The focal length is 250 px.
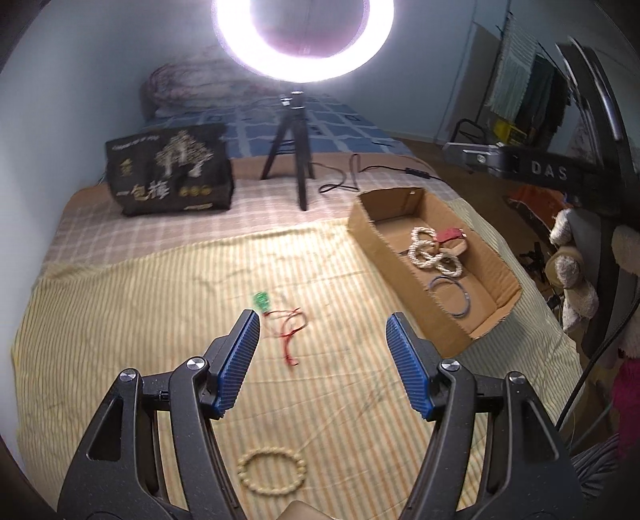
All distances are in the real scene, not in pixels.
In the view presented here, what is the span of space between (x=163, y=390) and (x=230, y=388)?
0.025 metres

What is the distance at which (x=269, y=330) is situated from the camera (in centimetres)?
26.0

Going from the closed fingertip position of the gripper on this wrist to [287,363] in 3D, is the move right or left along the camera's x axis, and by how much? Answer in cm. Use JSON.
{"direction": "left", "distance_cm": 3.4}

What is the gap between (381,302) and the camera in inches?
11.95

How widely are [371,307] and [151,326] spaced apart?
0.891 feet

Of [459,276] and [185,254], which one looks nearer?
[185,254]

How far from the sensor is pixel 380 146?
0.733 meters

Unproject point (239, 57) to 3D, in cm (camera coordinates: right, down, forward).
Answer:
(-11.3, -26.9, 24.7)

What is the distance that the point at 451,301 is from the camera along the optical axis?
0.311m

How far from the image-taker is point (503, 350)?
26.5 centimetres

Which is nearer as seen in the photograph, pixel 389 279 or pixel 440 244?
pixel 389 279

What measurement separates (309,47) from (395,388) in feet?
1.518

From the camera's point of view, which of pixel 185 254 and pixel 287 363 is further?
pixel 185 254

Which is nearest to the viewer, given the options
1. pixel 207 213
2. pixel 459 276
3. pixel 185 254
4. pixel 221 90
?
pixel 185 254

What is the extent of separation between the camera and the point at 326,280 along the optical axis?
0.320m

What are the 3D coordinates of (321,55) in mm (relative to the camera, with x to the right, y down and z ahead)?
(1, -297, 284)

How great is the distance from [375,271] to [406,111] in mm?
1874

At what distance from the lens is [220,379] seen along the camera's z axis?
0.231 feet

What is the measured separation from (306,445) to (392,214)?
1.224ft

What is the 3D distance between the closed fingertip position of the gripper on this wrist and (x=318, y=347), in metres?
0.141

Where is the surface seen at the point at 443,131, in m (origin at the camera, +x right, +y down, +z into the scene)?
(1.129, -1.114, 1.871)

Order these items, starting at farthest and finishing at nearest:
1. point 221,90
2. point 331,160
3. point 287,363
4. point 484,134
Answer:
point 484,134, point 221,90, point 331,160, point 287,363

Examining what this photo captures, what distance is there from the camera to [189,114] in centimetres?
81.9

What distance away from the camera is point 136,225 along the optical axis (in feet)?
1.100

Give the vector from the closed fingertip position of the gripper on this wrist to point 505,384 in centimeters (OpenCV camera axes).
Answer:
(6.7, 1.3, -7.0)

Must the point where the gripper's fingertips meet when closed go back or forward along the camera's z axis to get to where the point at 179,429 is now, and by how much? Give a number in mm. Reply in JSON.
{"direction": "back", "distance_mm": 85}

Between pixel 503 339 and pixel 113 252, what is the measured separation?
2.027ft
